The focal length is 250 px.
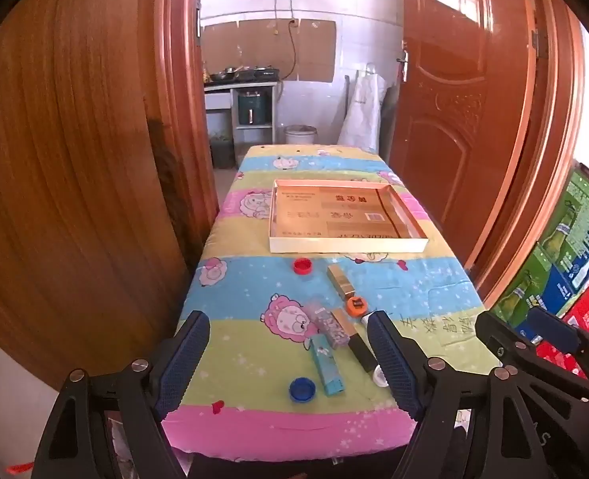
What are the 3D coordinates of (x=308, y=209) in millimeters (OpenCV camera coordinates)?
(30, -65, 529)

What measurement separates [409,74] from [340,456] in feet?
4.61

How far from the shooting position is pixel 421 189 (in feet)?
3.37

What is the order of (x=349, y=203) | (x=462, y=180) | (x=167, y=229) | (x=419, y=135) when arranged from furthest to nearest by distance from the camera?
(x=419, y=135) → (x=462, y=180) → (x=349, y=203) → (x=167, y=229)

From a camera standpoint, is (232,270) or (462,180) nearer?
(232,270)

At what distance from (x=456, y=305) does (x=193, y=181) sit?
0.51 m

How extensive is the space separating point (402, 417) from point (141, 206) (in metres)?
0.40

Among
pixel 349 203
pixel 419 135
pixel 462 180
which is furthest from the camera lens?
pixel 419 135

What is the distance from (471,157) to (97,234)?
0.97m

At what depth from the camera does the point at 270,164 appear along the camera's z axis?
75.1 centimetres

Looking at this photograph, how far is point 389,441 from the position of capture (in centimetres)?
18.8

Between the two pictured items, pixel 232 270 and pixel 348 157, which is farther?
pixel 348 157

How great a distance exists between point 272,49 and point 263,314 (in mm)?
2299

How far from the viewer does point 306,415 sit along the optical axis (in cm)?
22.2

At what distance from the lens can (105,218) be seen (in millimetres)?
191

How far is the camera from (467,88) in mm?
579

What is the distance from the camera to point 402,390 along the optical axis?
0.221 ft

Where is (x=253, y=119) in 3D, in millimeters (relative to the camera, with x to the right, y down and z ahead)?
(-328, -982, 1808)

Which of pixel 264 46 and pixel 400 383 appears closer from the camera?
pixel 400 383

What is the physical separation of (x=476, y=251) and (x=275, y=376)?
791 mm

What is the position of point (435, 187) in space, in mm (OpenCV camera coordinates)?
(602, -224, 905)

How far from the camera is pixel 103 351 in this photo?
173mm

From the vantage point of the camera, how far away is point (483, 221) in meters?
0.64
